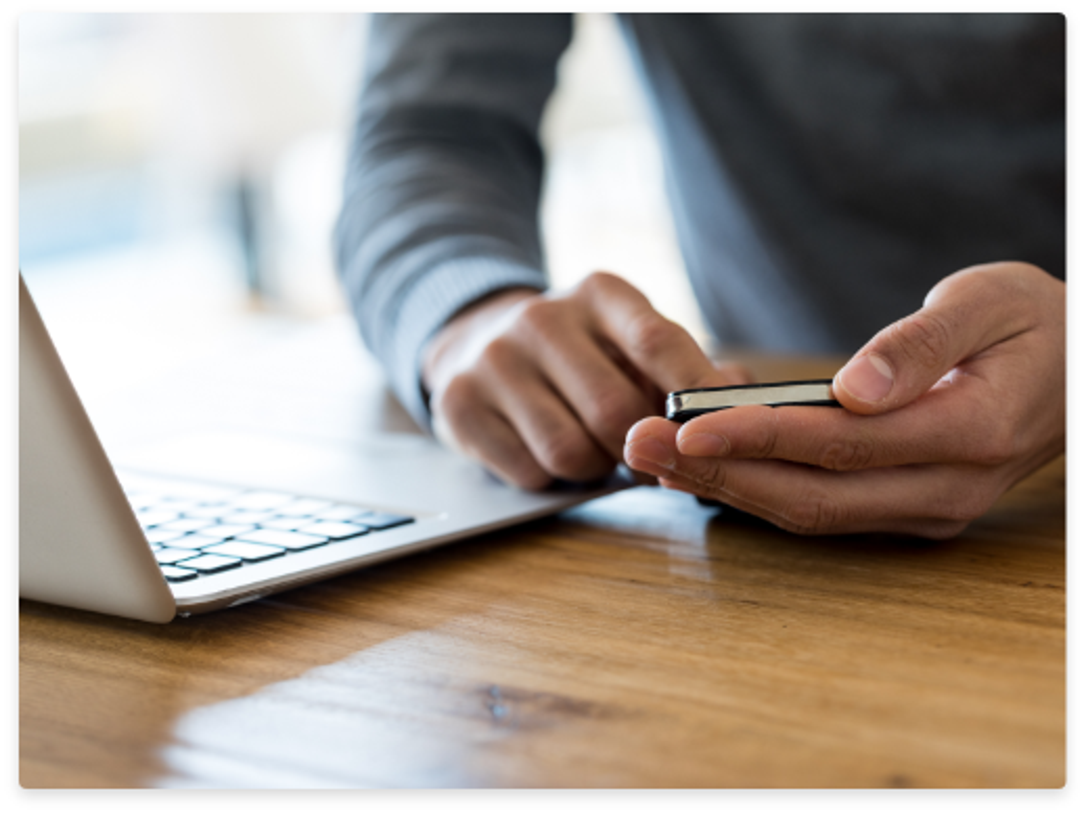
How long does the ribbed cuff seen at column 438, row 312 measure from end to end?
Options: 2.9 cm | 9.5 cm | 1.6 cm | 5.3 cm
Answer: 9.5 cm
Is the sweater sleeve seen at column 444, row 176's width under 10 cm?
Options: No | Yes
Answer: No
The keyboard key seen at column 283, row 538 — how long is it?
Options: 3.6 cm | 13.8 cm | 5.6 cm | 8.8 cm
Answer: 3.6 cm
Range to the laptop keyboard seen at column 245, row 528?
Options: 110.9 cm | 67.5 cm | 182.1 cm
Answer: 67.5 cm
Which of these two is further from the camera: the ribbed cuff seen at column 438, row 312, the smartphone seen at column 750, row 396?
Options: the smartphone | the ribbed cuff
Answer: the ribbed cuff
